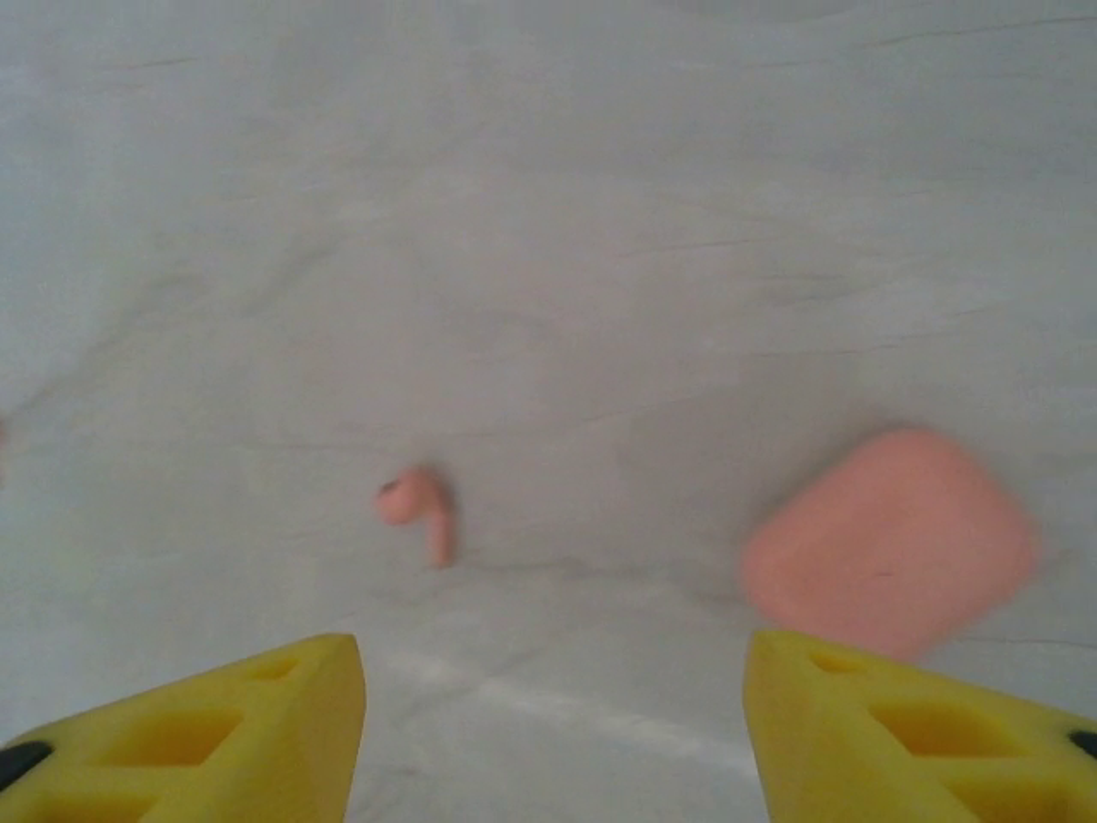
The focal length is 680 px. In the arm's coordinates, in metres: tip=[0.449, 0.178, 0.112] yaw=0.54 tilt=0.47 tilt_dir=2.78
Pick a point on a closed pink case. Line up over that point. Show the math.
Closed pink case: pixel (892, 540)
Where the gripper would land: (658, 508)
Error right in the image ≈ 0.055 m
Error up in the image ≈ 0.001 m
Image right, in the arm's axes = (cos(yaw), sin(yaw)) = (cos(0.54), sin(0.54)) = (0.858, 0.514)
Image up, in the arm's axes = (-sin(yaw), cos(yaw)) = (-0.514, 0.858)
Move = error right × image right + error up × image up = 0.055 × (0.858, 0.514) + 0.001 × (-0.514, 0.858) = (0.047, 0.029) m
Goal = tip + move = (0.449, 0.178) + (0.047, 0.029) = (0.496, 0.207) m
Distance to move = √(0.047² + 0.029²) = 0.055 m
Lined up already (within 0.02 m)? 0.055 ≥ 0.02, so no
